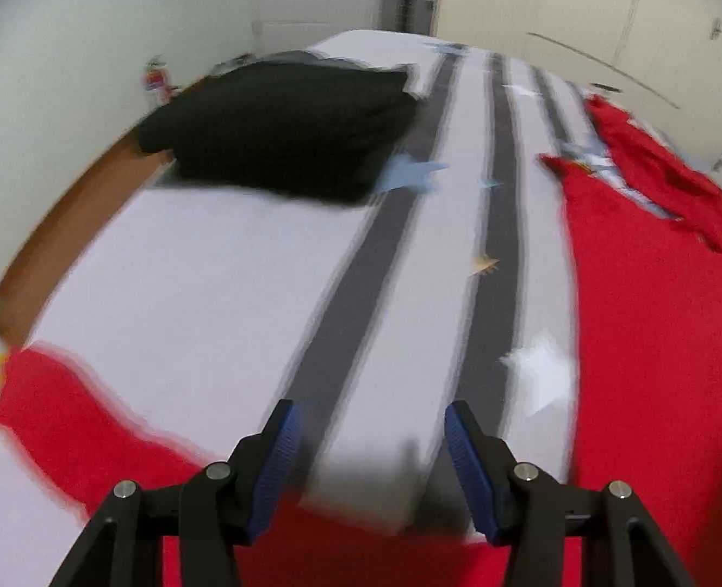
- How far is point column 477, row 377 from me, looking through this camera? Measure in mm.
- about 194mm
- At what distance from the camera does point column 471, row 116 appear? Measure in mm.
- about 389mm
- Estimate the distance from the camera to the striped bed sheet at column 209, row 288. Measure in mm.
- about 230mm
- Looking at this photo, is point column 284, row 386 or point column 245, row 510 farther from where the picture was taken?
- point column 284, row 386
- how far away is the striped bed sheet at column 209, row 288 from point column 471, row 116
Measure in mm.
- about 386mm
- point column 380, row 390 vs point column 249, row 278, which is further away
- point column 249, row 278
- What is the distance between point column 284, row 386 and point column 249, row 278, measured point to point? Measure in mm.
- about 87mm
